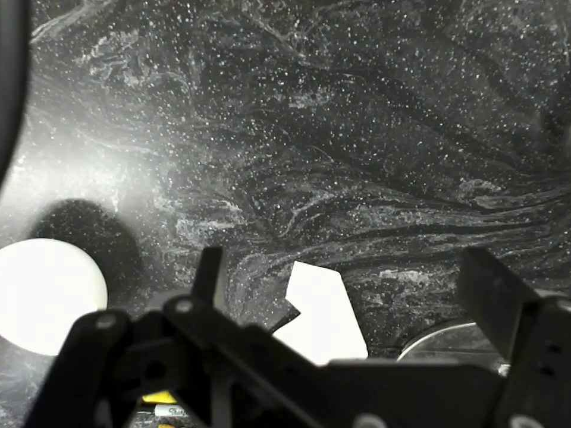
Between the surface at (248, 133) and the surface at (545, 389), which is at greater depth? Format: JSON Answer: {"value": "surface at (248, 133)"}
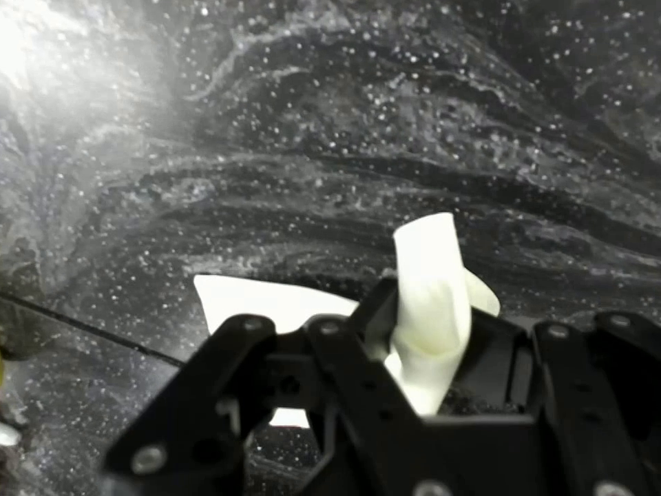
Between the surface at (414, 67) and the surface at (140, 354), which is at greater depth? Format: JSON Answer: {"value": "surface at (140, 354)"}
